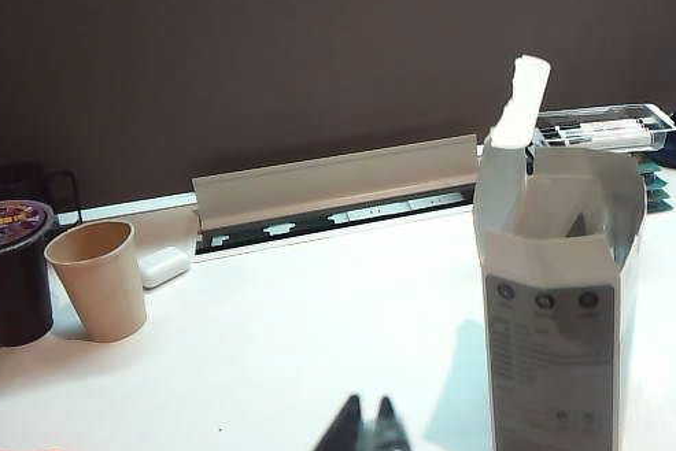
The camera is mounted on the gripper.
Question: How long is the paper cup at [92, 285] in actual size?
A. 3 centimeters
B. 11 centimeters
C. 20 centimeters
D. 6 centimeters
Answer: B

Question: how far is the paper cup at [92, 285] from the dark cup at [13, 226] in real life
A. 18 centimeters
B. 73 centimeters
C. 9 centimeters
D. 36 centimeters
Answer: C

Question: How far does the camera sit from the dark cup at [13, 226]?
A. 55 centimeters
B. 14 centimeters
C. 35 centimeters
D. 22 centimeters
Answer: A

